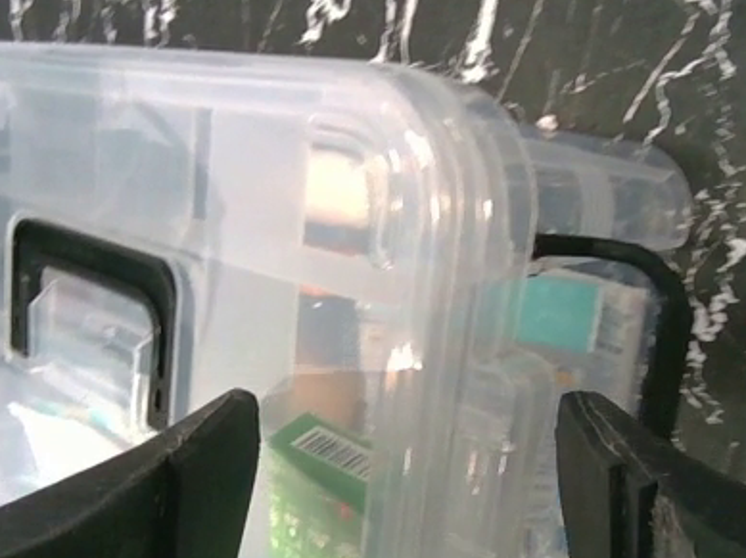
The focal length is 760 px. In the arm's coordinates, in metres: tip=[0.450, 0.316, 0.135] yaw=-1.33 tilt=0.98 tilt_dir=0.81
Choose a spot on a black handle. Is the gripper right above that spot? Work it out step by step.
Black handle: pixel (123, 271)
Going straight down, the gripper lands at: (409, 402)
Error right in the image ≈ -0.071 m
Error up in the image ≈ 0.024 m
Image right, in the arm's axes = (cos(yaw), sin(yaw)) = (cos(-1.33), sin(-1.33)) = (0.238, -0.971)
Image up, in the arm's axes = (-sin(yaw), cos(yaw)) = (0.971, 0.238)
Move = error right × image right + error up × image up = -0.071 × (0.238, -0.971) + 0.024 × (0.971, 0.238) = (0.006, 0.075) m
Target = tip + move = (0.450, 0.316) + (0.006, 0.075) = (0.456, 0.391) m
Length of the move = √(0.006² + 0.075²) = 0.075 m
Lined up (within 0.02 m)? 0.075 ≥ 0.02, so no
